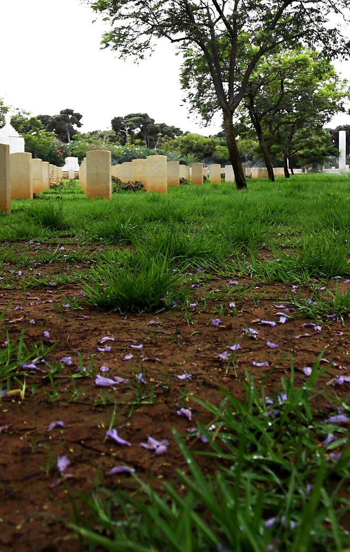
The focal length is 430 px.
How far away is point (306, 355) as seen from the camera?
1.83 m

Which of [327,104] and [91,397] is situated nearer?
[91,397]

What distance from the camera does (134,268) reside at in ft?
9.30

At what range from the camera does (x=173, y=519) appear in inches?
34.7

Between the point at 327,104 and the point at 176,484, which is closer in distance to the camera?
the point at 176,484

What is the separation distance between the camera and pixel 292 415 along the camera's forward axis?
1377mm

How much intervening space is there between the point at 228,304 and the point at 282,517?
164 centimetres

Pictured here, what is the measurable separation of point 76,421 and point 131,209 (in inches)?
202

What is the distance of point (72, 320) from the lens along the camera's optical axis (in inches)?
88.7

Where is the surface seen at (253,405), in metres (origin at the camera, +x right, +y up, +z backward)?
(0.25, -0.42, -1.44)

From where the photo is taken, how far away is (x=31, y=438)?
4.06ft

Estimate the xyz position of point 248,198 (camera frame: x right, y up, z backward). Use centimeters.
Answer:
(146, 157, -854)

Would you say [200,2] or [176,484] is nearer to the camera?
[176,484]

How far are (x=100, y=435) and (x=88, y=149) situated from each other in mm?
45444

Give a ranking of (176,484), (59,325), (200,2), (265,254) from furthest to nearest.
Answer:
1. (200,2)
2. (265,254)
3. (59,325)
4. (176,484)

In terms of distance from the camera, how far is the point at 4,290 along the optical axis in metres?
2.84

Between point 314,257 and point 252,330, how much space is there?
135 centimetres

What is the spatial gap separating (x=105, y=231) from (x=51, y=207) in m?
1.28

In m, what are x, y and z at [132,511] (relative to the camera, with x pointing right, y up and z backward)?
(-0.09, -0.50, -0.96)

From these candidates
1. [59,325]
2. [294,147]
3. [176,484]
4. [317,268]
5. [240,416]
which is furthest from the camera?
[294,147]

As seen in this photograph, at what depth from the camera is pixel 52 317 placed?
7.46ft

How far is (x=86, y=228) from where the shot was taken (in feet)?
16.7

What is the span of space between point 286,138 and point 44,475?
29.8 m
